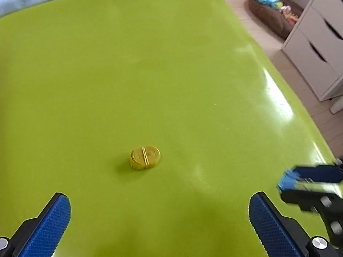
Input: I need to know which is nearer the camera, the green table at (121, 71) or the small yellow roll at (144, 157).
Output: small yellow roll
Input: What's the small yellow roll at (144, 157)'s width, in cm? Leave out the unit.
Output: 3.2
